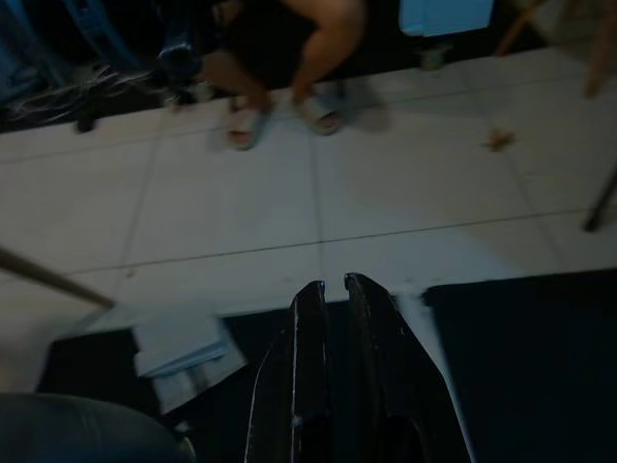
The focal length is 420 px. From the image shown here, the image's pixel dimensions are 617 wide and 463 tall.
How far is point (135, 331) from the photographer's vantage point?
1013mm

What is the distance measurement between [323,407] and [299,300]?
2.8 cm

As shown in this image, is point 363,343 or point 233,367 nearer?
point 363,343

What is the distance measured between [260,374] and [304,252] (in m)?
0.982

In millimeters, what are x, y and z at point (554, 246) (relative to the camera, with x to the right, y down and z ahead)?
(551, 32, 949)

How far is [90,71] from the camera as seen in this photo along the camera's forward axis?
20.0cm

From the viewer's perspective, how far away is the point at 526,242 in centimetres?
96.3

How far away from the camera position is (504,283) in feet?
2.980

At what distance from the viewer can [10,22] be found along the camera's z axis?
0.573 feet

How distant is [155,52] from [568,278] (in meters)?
0.954

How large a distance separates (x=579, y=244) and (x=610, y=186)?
0.137 metres

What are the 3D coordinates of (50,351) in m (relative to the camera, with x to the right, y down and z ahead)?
(-0.629, 0.292, 1.022)

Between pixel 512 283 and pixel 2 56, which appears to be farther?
pixel 512 283

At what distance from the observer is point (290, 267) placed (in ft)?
3.405

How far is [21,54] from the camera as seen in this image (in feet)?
0.602

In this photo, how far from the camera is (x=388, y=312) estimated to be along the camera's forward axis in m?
0.087

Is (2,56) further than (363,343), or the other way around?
(2,56)

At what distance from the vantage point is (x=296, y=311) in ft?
0.291

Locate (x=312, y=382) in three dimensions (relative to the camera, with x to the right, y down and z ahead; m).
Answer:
(0.001, 0.025, 0.071)

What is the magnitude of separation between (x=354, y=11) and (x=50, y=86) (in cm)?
91.1

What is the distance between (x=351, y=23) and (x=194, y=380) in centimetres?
88.2

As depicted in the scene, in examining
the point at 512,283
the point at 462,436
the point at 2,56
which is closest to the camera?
the point at 462,436

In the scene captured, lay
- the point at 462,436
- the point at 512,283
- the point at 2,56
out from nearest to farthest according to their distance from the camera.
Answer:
the point at 462,436
the point at 2,56
the point at 512,283
